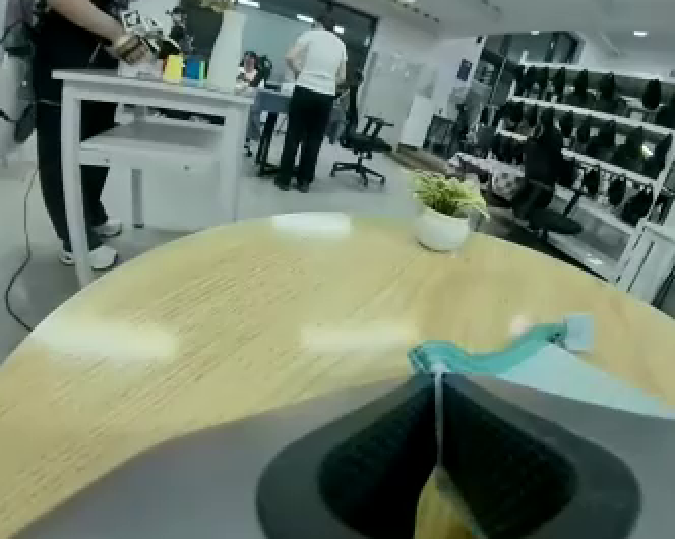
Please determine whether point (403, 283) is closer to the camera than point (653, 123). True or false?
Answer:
True.
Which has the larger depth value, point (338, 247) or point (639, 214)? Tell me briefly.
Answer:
Probably point (639, 214).
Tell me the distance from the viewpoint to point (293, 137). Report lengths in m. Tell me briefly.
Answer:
Looks like 2.42 metres.
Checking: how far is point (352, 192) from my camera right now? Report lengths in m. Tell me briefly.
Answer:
Close to 2.91 metres.
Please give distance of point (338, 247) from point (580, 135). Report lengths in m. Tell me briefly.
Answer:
Just about 2.93 metres.
